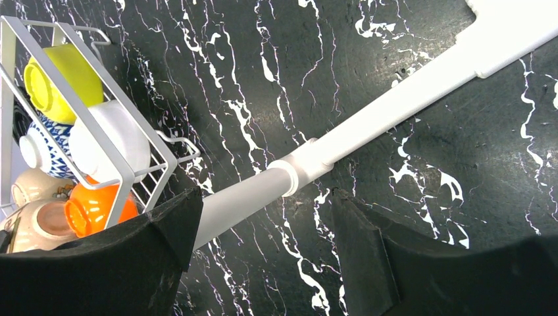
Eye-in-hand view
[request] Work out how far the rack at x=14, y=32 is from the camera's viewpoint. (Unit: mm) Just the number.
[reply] 325
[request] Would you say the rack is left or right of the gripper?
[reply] left
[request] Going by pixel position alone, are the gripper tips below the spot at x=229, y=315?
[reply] no
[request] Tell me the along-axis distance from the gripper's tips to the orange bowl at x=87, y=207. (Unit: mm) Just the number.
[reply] 116
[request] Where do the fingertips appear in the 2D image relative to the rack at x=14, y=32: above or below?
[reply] below
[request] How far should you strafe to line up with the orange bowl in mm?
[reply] 246 left
